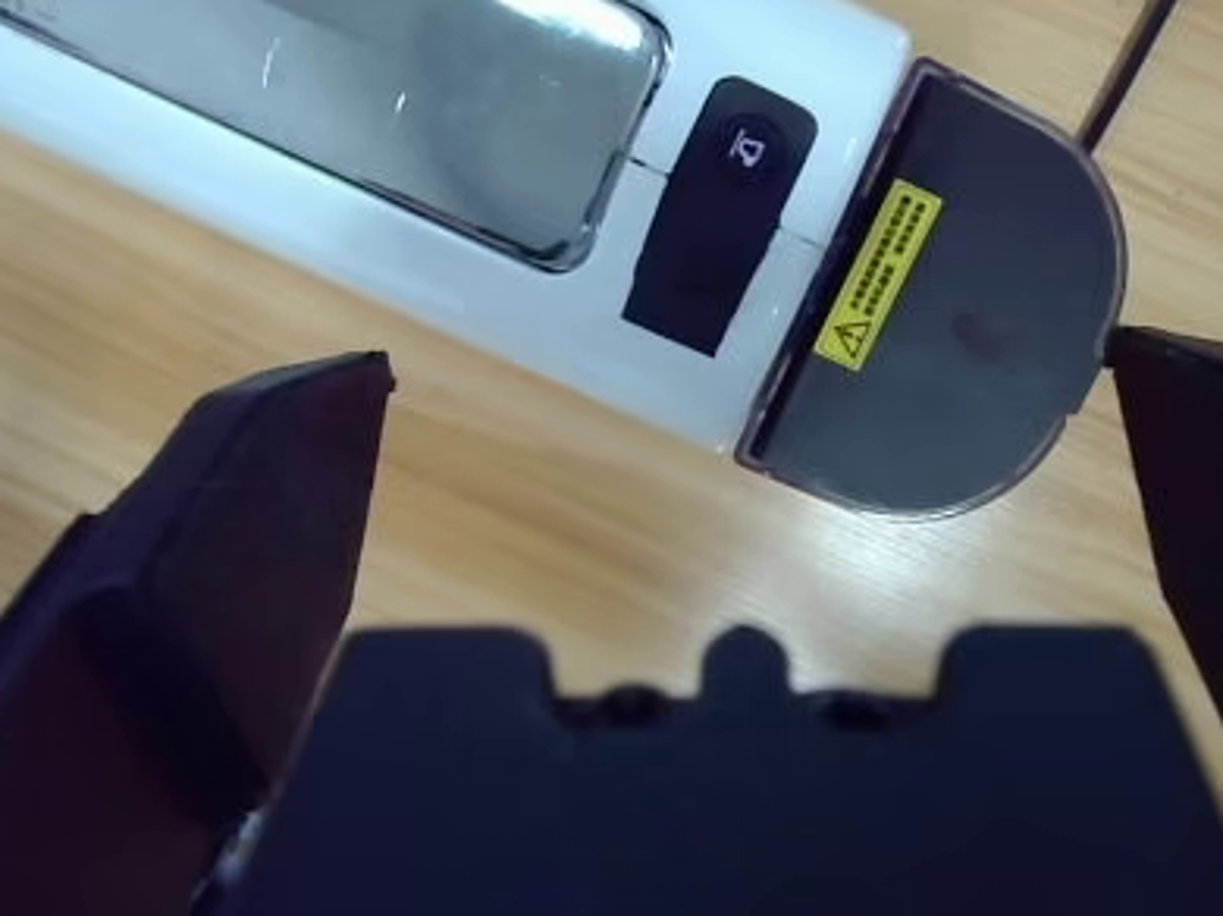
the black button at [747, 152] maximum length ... 4.7 cm
